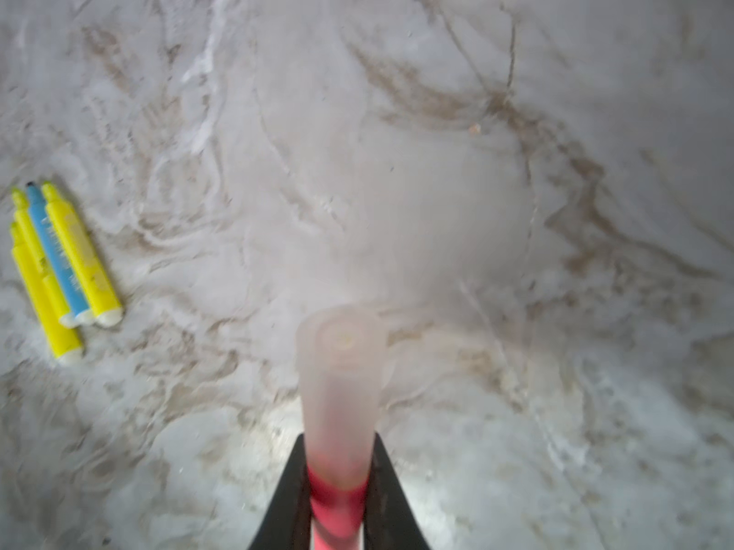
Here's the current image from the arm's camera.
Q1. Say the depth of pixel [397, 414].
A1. 16 cm

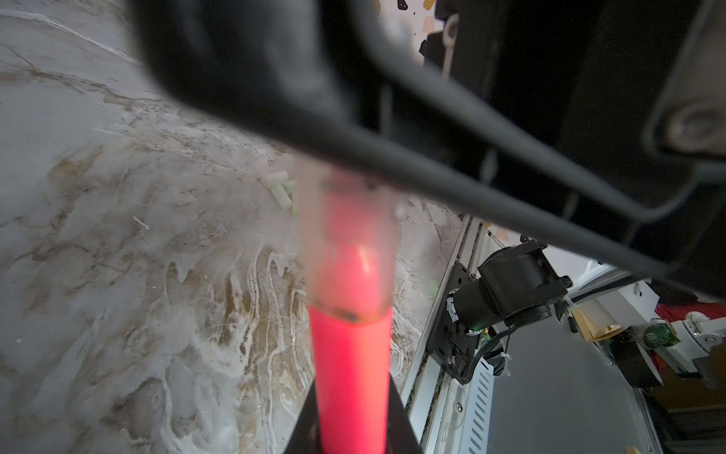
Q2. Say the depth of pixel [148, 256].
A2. 23 cm

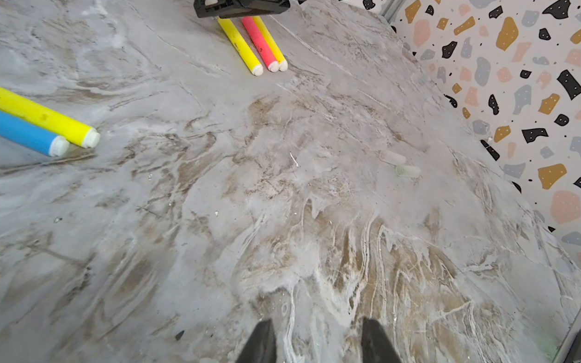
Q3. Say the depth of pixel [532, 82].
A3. 59 cm

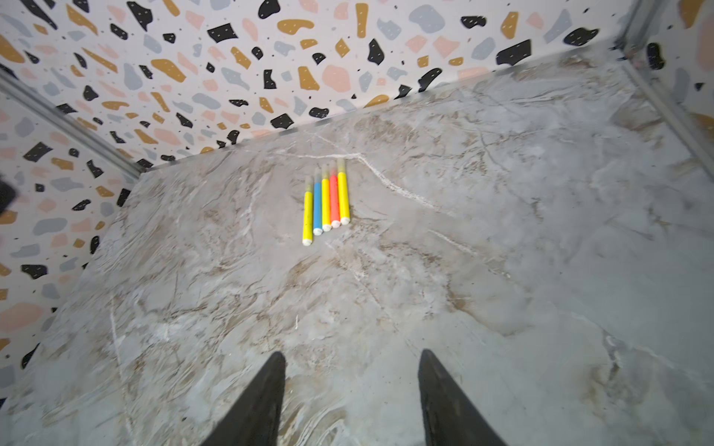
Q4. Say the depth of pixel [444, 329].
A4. 29 cm

